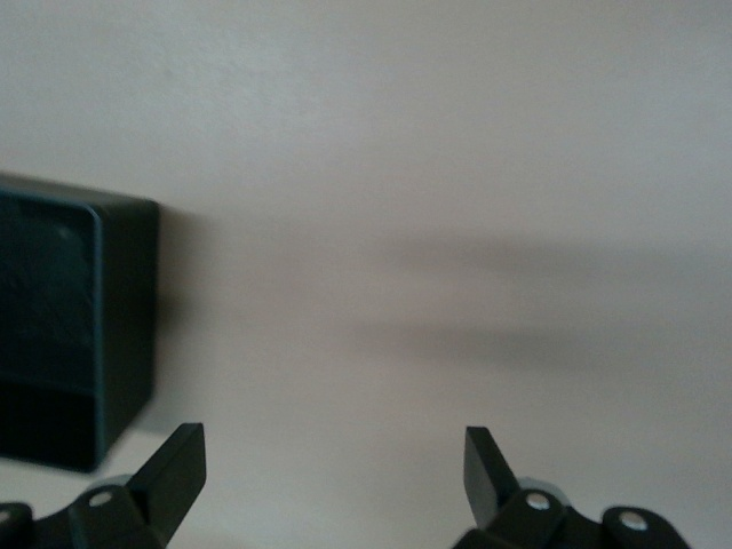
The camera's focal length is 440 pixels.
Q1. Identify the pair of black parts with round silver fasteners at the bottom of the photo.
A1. They are the fingers of a gripper.

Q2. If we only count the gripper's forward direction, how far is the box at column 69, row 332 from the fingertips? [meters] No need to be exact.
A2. Approx. 0.29 metres.

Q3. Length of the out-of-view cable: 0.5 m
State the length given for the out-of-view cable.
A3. 0.5 m

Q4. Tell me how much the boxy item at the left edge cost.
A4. Can't tell from the photo.

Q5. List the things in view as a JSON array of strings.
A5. ["dark open box-like container", "two black gripper fingers", "pale plain surface"]

